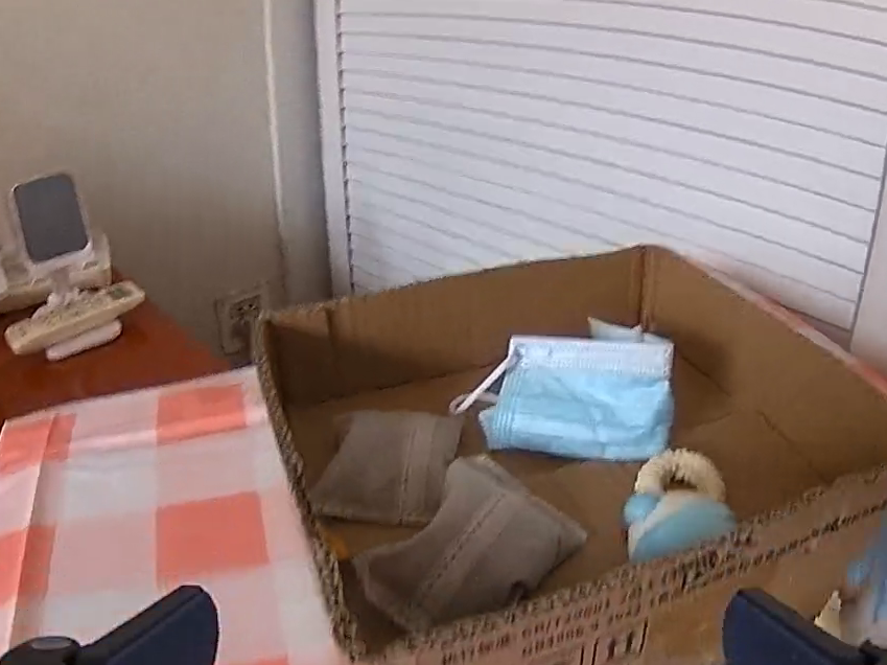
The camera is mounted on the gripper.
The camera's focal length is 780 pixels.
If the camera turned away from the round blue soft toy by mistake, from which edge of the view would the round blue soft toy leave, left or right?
Right
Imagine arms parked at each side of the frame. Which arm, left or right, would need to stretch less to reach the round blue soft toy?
Right
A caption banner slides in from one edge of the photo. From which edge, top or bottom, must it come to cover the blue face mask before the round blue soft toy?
Top
